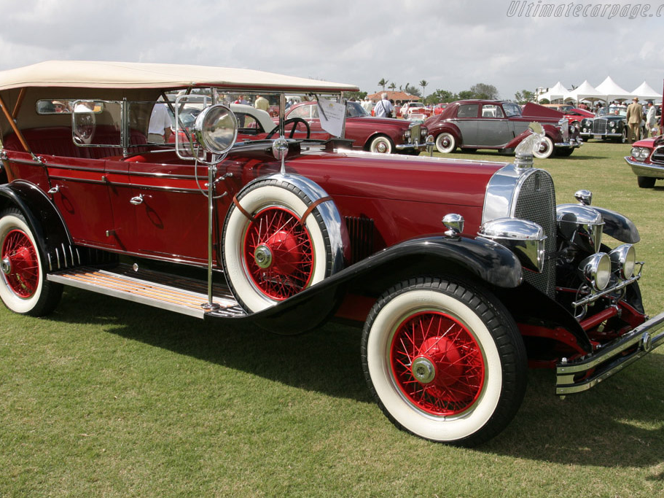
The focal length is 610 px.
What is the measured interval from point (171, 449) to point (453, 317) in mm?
1452

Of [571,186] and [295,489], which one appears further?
[571,186]

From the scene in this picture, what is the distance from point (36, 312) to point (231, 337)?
153cm

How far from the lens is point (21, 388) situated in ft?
11.3

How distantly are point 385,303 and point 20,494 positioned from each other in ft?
5.83

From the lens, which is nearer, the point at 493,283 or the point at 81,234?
the point at 493,283

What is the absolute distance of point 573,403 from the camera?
341 centimetres

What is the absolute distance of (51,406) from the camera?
3249mm

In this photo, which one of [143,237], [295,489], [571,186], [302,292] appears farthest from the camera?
[571,186]

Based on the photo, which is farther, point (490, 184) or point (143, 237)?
point (143, 237)

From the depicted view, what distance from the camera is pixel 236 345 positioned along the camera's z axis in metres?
4.13

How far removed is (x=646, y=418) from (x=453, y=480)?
1.26m

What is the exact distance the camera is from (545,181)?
11.3 ft

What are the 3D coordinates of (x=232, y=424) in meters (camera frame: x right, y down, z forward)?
(-0.51, 0.89, 3.10)

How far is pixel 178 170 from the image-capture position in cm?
381

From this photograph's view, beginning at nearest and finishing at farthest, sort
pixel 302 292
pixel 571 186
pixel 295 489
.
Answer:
1. pixel 295 489
2. pixel 302 292
3. pixel 571 186

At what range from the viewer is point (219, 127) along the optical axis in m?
3.39

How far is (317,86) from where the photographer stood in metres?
4.38

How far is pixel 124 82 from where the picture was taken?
148 inches

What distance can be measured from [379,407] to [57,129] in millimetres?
3530

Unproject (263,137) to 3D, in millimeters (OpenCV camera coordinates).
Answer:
(-543, -883, 4837)

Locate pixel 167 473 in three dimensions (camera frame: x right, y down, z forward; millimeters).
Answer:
(-724, 987, 2677)

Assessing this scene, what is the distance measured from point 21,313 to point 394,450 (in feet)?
10.4
